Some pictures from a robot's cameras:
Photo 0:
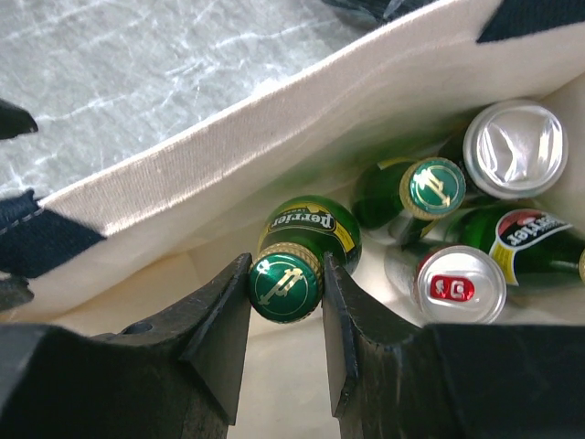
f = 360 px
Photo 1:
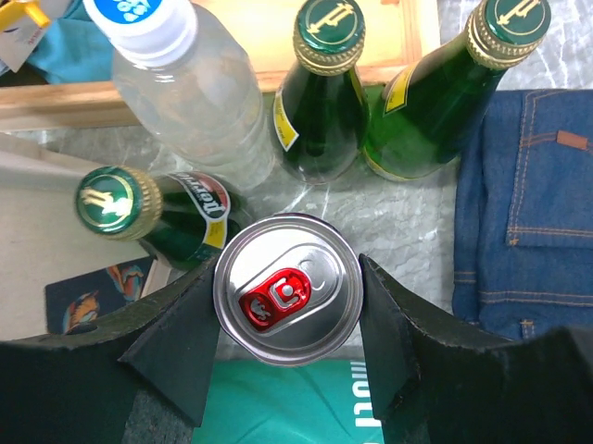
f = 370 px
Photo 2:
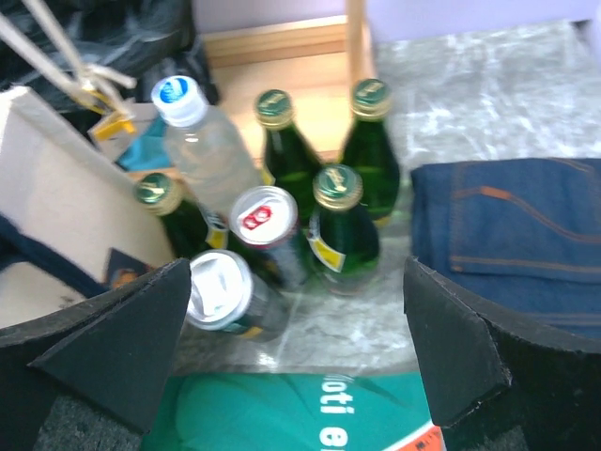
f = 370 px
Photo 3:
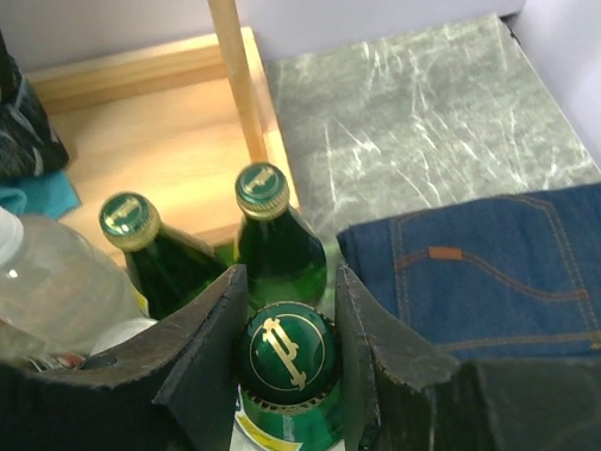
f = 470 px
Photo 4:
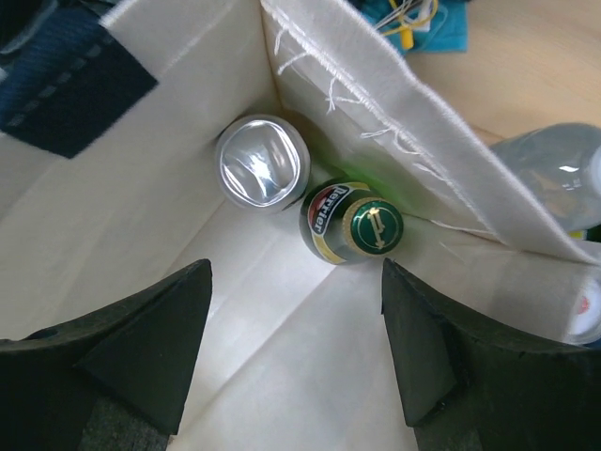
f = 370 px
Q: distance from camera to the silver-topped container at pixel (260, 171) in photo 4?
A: 203 millimetres
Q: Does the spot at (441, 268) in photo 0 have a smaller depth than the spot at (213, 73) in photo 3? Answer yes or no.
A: yes
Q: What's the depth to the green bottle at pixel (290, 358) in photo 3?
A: 115 millimetres
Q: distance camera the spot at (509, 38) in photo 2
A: 516 millimetres
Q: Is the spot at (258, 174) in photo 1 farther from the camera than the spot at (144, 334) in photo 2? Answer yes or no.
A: yes
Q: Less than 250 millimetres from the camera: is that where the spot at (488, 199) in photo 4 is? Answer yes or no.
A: yes
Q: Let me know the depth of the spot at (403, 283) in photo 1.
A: 312 millimetres
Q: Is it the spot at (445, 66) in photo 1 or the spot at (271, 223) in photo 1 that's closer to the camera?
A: the spot at (271, 223) in photo 1
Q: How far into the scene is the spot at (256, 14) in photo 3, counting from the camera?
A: 478 millimetres
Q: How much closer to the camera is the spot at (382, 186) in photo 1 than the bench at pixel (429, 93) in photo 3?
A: 177 millimetres
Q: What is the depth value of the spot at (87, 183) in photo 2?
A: 243 millimetres
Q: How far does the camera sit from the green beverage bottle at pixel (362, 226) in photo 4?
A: 168 millimetres
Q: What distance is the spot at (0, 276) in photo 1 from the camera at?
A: 132 millimetres
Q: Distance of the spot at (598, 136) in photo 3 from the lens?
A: 477 millimetres
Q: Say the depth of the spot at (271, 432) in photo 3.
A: 129 millimetres
